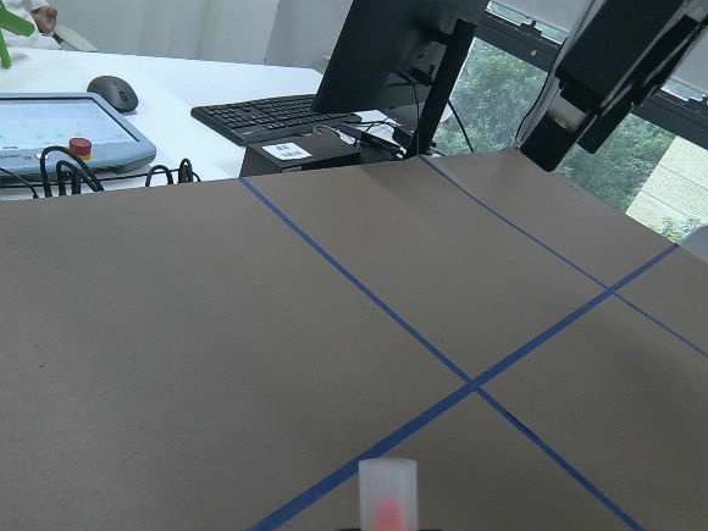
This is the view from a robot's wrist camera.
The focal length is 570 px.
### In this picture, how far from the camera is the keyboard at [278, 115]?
120.9cm.

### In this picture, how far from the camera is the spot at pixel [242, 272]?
57.4cm.

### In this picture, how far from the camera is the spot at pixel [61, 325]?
44.0cm.

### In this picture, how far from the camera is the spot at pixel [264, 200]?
71.0cm.

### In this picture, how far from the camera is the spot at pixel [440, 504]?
42.4cm.

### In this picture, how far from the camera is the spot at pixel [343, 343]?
53.7cm.

